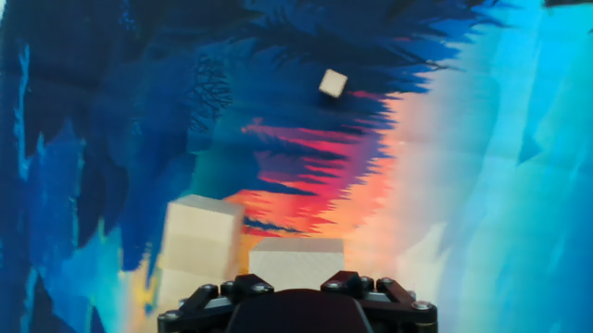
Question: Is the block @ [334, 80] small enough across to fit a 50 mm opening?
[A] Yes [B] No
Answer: A

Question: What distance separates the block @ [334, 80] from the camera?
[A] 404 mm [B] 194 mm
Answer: A

